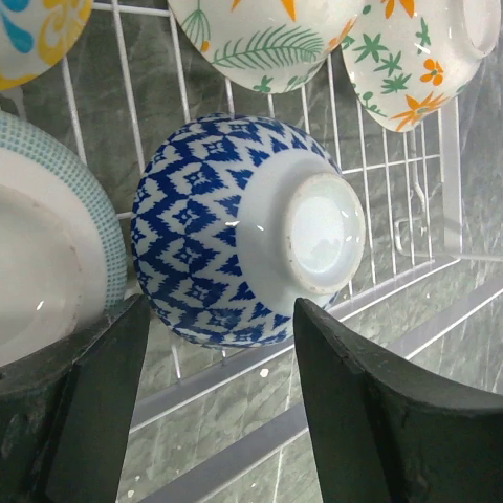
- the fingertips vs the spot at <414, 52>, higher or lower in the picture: Lower
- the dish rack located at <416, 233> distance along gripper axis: 19.3 cm
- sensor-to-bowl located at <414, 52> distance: 23.3 cm
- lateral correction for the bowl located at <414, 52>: Right
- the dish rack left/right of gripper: Right
